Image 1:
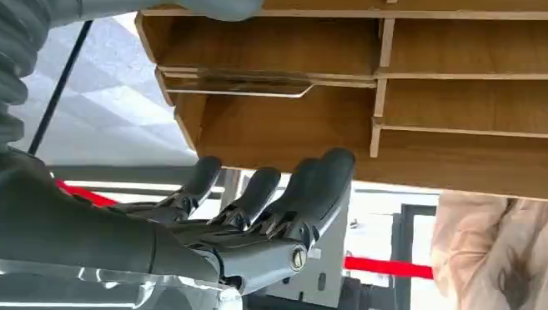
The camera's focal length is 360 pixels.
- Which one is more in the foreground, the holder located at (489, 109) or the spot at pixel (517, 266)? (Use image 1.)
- the holder located at (489, 109)
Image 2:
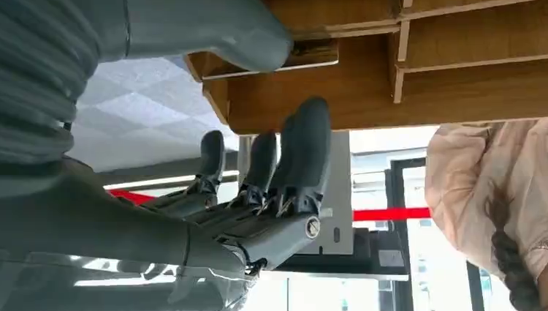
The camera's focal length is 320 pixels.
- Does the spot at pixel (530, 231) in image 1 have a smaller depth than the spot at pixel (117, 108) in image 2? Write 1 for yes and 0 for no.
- 1
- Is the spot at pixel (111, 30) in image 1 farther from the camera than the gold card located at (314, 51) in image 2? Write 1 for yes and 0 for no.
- 1
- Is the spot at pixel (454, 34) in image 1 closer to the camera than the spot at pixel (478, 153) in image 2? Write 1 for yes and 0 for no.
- 1
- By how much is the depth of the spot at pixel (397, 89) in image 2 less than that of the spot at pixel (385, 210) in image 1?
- 3.363 meters
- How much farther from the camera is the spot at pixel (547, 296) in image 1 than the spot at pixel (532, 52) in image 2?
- 0.501 meters
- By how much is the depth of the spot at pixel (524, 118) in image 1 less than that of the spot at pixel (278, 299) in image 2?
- 3.342 meters
